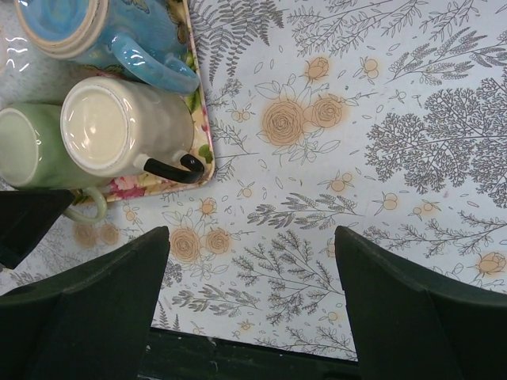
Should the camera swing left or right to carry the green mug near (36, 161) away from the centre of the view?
Right
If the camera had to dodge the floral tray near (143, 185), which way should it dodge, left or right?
Right
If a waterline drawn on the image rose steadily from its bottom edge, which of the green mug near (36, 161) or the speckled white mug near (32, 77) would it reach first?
The green mug
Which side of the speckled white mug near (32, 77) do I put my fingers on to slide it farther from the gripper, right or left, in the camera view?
Right
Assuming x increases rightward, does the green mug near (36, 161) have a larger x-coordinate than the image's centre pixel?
No
